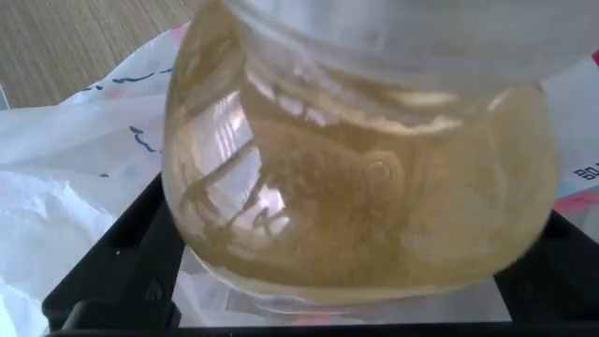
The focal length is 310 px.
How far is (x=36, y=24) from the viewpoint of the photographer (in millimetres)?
229

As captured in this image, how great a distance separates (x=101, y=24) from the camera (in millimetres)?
232

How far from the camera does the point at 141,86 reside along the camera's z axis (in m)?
0.159

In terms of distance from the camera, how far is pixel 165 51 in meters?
0.162

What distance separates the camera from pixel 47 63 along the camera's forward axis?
0.215 meters

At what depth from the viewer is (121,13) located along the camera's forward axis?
9.32 inches

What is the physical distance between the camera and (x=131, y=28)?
231mm

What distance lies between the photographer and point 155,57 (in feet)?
0.527

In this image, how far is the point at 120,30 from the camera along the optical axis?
230mm
